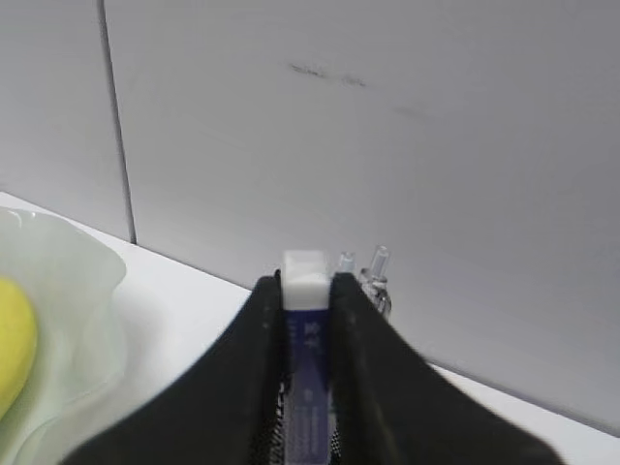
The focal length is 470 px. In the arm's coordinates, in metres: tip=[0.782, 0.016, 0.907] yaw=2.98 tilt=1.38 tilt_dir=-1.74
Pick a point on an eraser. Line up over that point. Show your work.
Eraser: at (307, 333)
Spot straight below the gripper: (307, 314)
Offset right in the picture ≈ -0.001 m
Offset up in the picture ≈ -0.008 m
Picture right, in the arm's axes = (cos(yaw), sin(yaw)) = (cos(2.98), sin(2.98)) = (-0.987, 0.161)
Picture up, in the arm's axes = (-sin(yaw), cos(yaw)) = (-0.161, -0.987)
Move = offset right * picture right + offset up * picture up = -0.001 * (-0.987, 0.161) + (-0.008) * (-0.161, -0.987) = (0.002, 0.008) m
Target = tip + move = (0.782, 0.016) + (0.002, 0.008) = (0.784, 0.024) m
Distance to move = sqrt(0.002^2 + 0.008^2) = 0.008 m
Lined up to begin with (within 0.02 m)? 0.008 < 0.02, so yes
